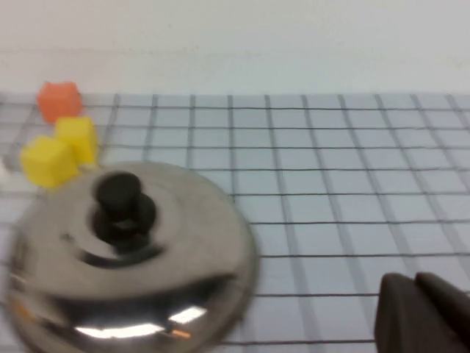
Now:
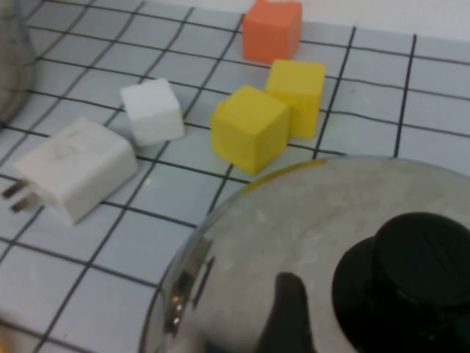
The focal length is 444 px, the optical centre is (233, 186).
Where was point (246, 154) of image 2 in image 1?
[46, 176]
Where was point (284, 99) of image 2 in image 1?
[66, 141]
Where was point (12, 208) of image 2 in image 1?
out of view
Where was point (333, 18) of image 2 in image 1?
[103, 89]
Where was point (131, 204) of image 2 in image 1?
out of view
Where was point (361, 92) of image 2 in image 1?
[123, 131]
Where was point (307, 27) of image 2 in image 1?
[85, 97]
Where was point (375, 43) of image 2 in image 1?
[132, 102]
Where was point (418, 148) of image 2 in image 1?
[155, 157]
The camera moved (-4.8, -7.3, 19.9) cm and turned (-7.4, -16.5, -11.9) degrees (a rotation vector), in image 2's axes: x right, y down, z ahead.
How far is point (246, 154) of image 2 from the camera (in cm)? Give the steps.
In image 1: (46, 176)
Lens distortion: small
Corrected for the turn = (46, 176) rotated by (7.4, 16.5, 11.9) degrees = (193, 97)
Parallax in y = 97 - 154 = -57 px
Pixels from centre = 97 - 186 = -89 px
Depth = (focal length · move down - pixels from centre · move ahead) / parallax = (444 · (-7.3) - (-89) · 19.9) / (-57) = (-3241.2 - (-1771.1)) / (-57) = -1470.1 / (-57) = 25.8 cm
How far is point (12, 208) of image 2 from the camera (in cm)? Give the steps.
In image 1: out of view, so can't triangulate
Estimated depth ≈ 25.1 cm
